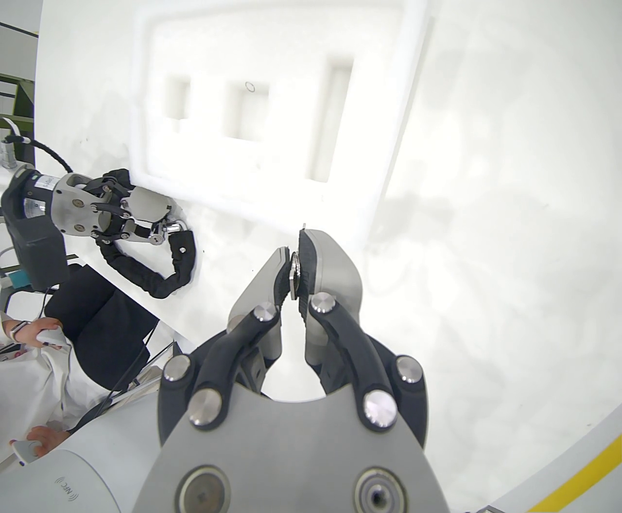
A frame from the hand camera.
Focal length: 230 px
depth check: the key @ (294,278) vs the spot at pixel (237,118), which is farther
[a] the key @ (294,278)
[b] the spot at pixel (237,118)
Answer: b
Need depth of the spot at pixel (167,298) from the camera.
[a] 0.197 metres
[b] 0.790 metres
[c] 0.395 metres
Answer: c
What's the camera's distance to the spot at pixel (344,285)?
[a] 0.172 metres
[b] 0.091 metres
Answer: b
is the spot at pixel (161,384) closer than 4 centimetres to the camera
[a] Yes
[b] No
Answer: b
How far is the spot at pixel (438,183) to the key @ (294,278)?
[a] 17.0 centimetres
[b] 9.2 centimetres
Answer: a
